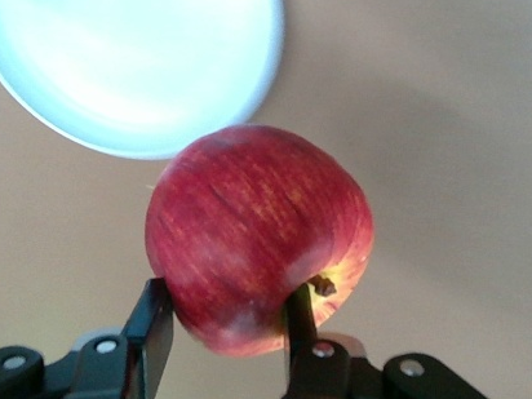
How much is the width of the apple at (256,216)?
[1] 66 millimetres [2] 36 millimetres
[1]
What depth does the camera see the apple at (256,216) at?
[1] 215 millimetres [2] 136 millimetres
[2]
